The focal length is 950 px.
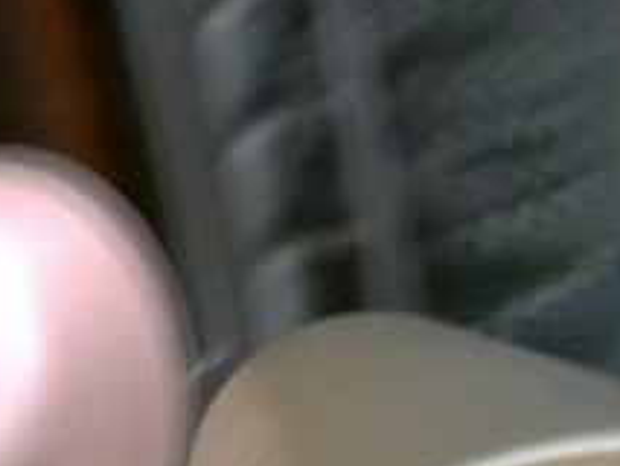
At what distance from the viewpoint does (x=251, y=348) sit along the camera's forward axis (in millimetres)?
310

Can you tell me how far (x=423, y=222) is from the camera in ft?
1.647

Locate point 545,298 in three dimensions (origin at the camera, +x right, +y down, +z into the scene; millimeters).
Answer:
(139, 42, 606)

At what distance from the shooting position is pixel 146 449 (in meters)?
0.266

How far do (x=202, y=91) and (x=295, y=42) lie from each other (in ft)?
0.120

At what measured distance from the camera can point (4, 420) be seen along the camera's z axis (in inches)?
10.61

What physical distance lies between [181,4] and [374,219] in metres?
0.095

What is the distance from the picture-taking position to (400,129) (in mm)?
492

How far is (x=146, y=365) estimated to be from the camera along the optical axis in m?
0.270

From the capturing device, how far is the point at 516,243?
0.586 metres

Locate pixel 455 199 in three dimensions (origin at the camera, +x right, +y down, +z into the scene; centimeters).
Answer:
(7.5, -1.7, 53.4)

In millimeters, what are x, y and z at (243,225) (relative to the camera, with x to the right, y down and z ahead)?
(-23, -2, 309)

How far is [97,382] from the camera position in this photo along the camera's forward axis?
0.272 m

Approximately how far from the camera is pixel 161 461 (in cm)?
26.4
